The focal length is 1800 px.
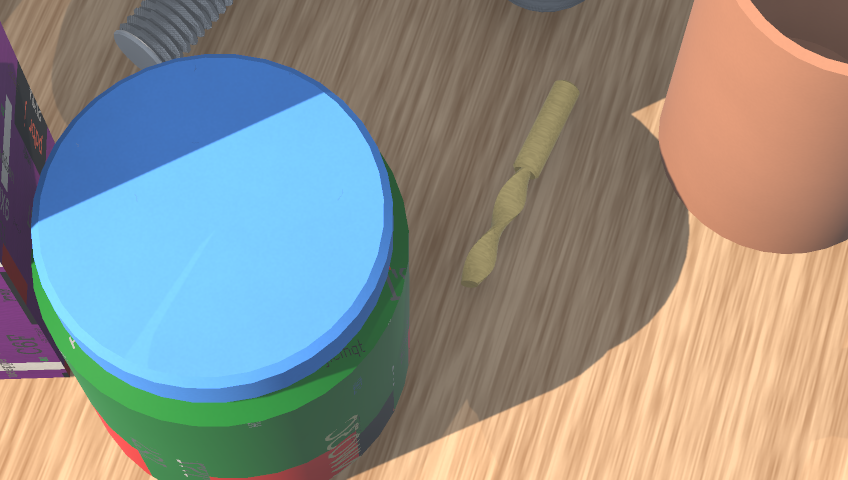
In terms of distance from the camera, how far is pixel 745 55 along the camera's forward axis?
426 mm

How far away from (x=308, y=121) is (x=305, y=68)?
0.121 meters

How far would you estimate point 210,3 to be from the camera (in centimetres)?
51.6

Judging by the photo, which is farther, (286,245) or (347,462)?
(347,462)

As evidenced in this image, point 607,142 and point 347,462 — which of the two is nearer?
point 347,462

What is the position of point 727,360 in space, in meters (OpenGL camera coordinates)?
(0.084, -0.033, -0.499)

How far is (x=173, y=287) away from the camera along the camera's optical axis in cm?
39.8

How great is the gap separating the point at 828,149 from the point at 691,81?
0.140ft

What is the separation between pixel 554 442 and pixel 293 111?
13.1cm

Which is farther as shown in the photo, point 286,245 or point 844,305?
point 844,305

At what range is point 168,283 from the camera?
0.399m

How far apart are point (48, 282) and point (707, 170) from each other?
184mm

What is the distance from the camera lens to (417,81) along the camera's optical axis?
1.739ft

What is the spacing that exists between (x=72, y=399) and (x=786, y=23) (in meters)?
0.230

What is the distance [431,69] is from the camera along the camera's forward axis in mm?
531

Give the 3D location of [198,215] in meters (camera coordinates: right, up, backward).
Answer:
(-0.051, 0.005, -0.405)

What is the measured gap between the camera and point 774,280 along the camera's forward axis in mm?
508

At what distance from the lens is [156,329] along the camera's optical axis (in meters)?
0.395

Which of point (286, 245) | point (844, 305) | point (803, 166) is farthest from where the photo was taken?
point (844, 305)

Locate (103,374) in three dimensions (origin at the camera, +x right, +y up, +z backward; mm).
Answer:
(-73, -30, -409)

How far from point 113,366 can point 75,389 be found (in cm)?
10.4

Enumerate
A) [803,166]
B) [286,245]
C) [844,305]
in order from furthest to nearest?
1. [844,305]
2. [803,166]
3. [286,245]

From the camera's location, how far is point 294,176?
408 mm
